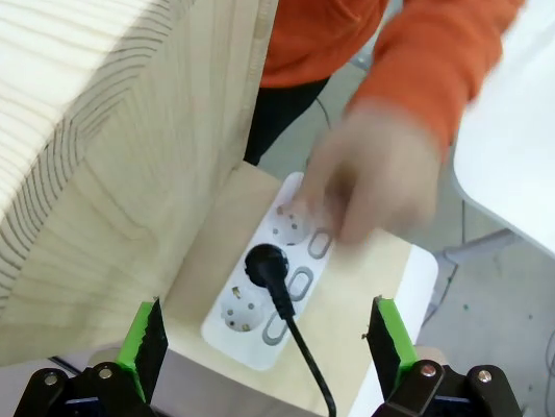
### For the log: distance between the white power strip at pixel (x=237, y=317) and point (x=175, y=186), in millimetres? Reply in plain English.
approx 151 millimeters

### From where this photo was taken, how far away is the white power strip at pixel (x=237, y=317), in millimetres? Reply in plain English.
The camera is 304 millimeters from the white power strip at pixel (x=237, y=317).

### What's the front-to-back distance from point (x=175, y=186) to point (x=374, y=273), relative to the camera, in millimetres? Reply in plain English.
180 millimeters behind.

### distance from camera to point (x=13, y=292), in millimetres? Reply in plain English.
I'd say 74 millimeters.

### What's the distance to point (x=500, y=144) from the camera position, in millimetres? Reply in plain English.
The depth is 542 millimeters.

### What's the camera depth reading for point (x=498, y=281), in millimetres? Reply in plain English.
Roughly 1434 millimeters.

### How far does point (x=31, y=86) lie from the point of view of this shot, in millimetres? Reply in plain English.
Close to 69 millimeters.

